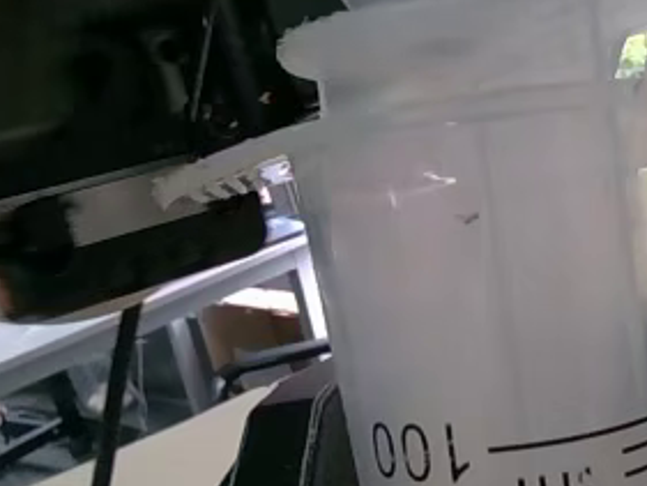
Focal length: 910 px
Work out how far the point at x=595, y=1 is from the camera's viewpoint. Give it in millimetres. 72 mm
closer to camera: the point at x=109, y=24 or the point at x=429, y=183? the point at x=429, y=183
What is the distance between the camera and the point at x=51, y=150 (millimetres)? 120 mm
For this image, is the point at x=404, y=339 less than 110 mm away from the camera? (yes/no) yes
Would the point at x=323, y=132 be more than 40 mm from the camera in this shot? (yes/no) yes
